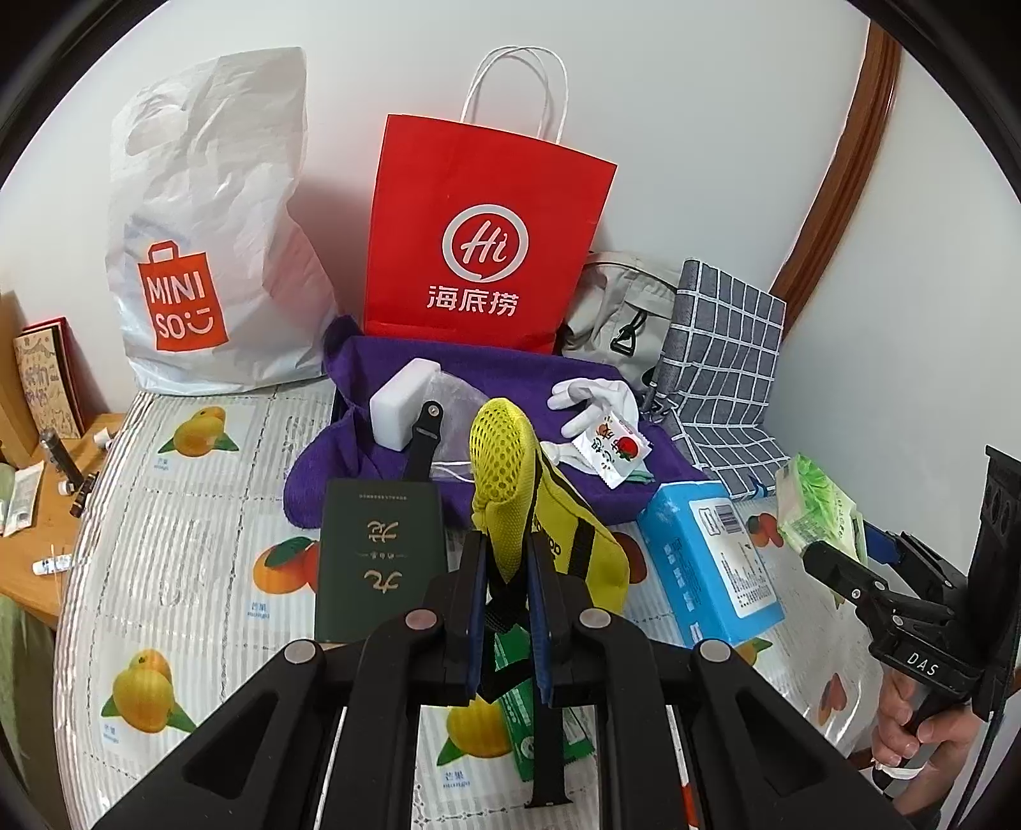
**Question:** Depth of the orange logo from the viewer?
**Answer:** Approximately 229 mm.

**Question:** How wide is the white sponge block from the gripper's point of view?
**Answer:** I'd put it at 41 mm.

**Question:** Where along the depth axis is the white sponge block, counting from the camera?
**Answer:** Its depth is about 312 mm.

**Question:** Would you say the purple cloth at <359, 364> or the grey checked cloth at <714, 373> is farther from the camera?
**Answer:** The grey checked cloth lies farther out.

